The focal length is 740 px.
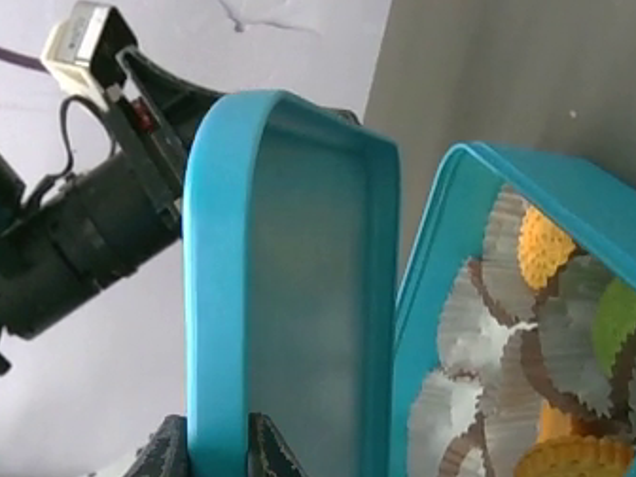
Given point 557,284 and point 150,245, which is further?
point 150,245

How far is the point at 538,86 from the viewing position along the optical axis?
0.40 meters

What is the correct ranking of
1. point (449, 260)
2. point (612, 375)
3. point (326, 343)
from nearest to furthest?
point (326, 343)
point (612, 375)
point (449, 260)

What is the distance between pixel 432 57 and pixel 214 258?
0.46 metres

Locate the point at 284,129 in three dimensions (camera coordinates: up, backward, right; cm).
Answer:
(2.3, -16.3, -0.7)

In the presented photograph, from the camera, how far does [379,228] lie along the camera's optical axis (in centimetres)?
24.2

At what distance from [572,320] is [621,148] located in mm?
76

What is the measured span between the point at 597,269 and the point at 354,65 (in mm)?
494

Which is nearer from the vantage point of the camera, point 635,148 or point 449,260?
point 635,148

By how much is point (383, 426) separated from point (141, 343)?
1.934 ft

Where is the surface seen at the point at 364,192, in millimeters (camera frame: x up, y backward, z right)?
(14, -233, 14)

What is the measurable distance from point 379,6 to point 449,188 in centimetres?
42.5

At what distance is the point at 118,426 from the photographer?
828mm

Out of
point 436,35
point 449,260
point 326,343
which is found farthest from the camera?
point 436,35

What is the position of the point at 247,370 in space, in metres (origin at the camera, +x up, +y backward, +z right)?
(-0.021, -0.117, -0.011)

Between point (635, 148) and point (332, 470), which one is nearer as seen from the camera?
point (332, 470)

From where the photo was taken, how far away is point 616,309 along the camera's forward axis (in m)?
0.28

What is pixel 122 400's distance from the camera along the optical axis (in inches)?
32.20

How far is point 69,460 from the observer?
0.83 meters

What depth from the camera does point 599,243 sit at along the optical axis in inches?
9.48

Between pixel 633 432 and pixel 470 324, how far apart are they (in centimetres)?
12.0

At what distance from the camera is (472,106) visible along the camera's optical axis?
1.540 feet

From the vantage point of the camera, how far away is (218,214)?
117 mm
